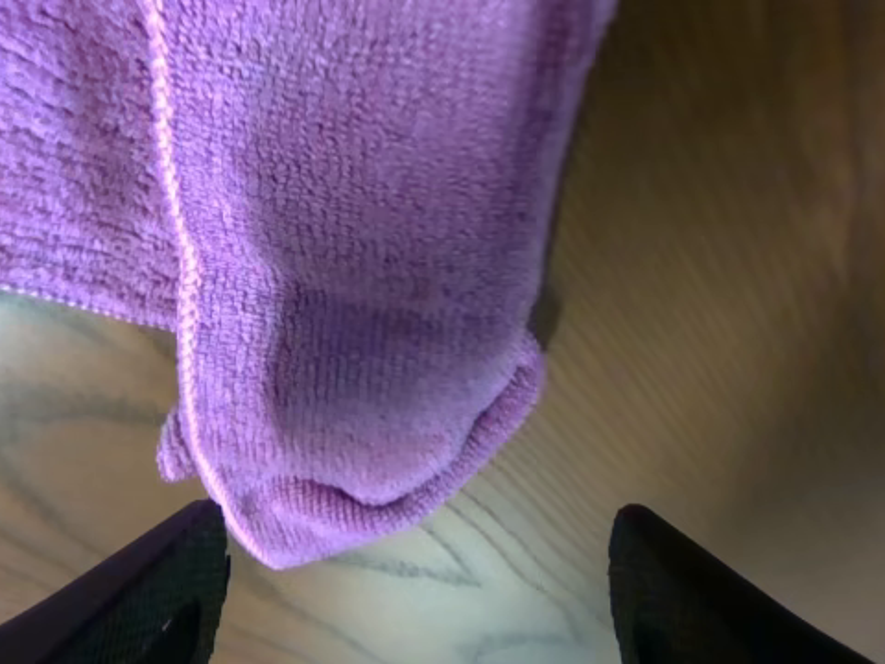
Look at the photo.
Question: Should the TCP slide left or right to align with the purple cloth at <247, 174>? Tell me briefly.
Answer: Compared with the jaws, the purple cloth at <247, 174> is off to the left.

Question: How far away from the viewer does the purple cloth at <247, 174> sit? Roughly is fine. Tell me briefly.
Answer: In camera coordinates, the purple cloth at <247, 174> has a depth of 13 centimetres.

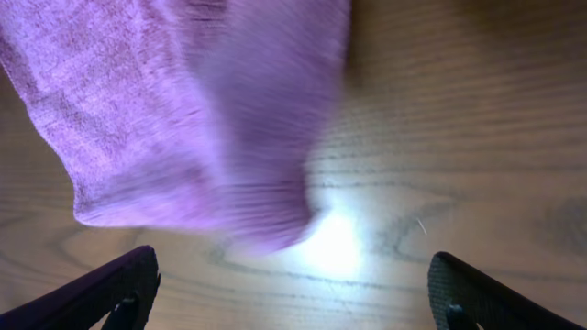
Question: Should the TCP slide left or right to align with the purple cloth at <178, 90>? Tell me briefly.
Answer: Compared with the jaws, the purple cloth at <178, 90> is off to the left.

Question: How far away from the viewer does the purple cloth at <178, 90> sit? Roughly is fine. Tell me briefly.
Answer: In camera coordinates, the purple cloth at <178, 90> has a depth of 20 centimetres.

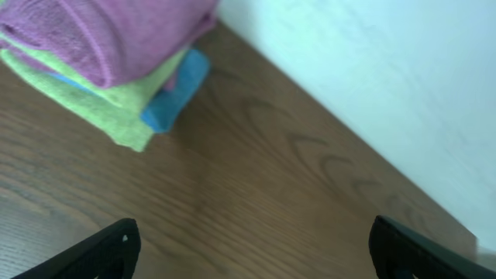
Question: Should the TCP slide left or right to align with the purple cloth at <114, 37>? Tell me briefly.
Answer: Compared with the jaws, the purple cloth at <114, 37> is off to the left.

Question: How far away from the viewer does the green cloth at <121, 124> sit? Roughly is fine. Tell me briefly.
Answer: In camera coordinates, the green cloth at <121, 124> has a depth of 30 centimetres.

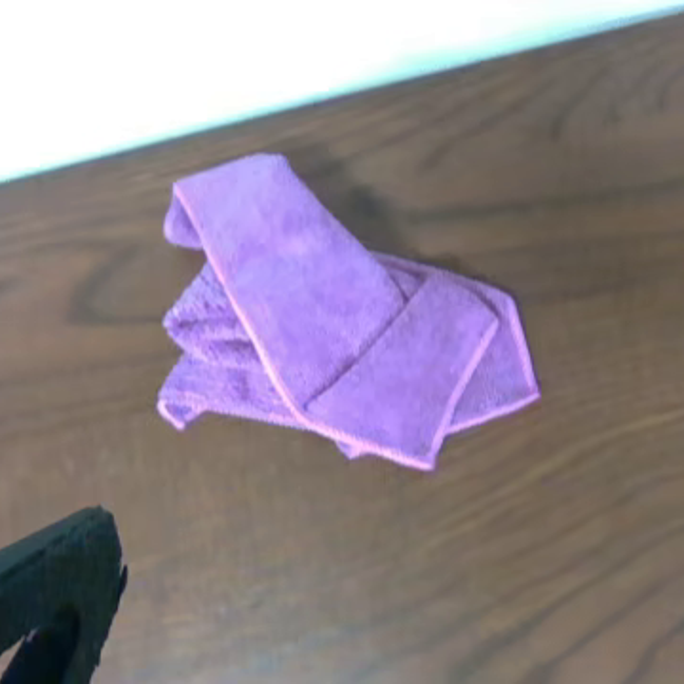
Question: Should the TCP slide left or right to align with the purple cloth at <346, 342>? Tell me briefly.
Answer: Compared with the jaws, the purple cloth at <346, 342> is off to the left.

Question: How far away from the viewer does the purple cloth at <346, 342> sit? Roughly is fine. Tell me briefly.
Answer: In camera coordinates, the purple cloth at <346, 342> has a depth of 29 centimetres.

